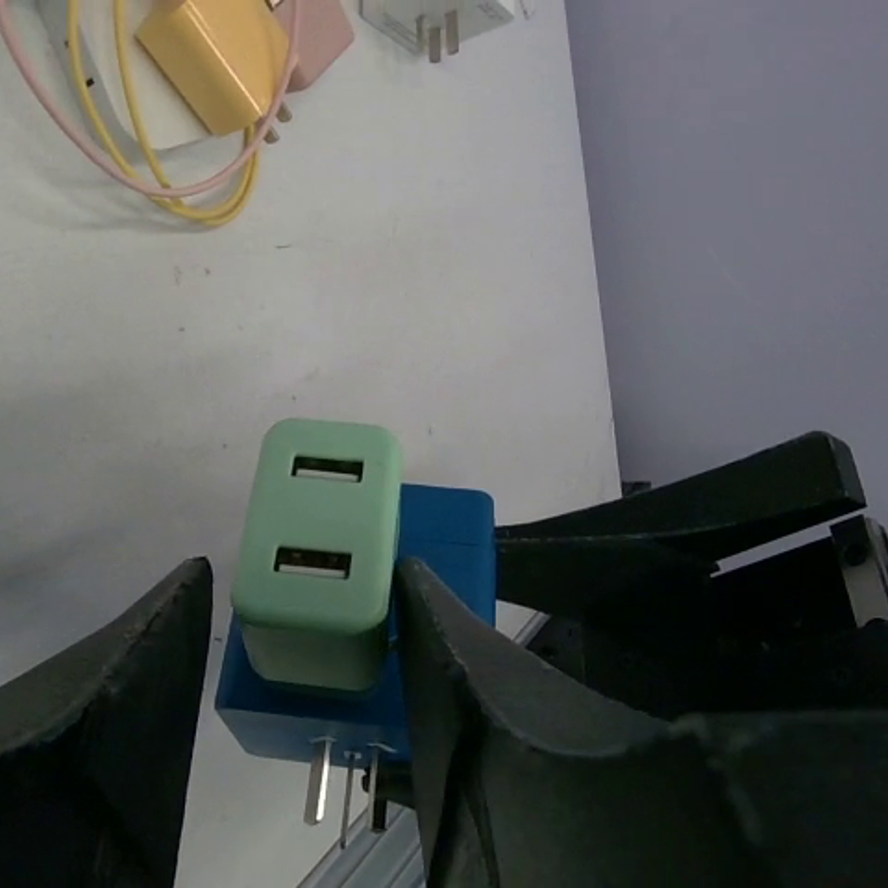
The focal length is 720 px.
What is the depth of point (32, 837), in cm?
6.1
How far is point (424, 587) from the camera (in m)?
0.124
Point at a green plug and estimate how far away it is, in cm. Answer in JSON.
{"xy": [309, 592], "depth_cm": 12.1}
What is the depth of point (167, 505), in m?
0.266
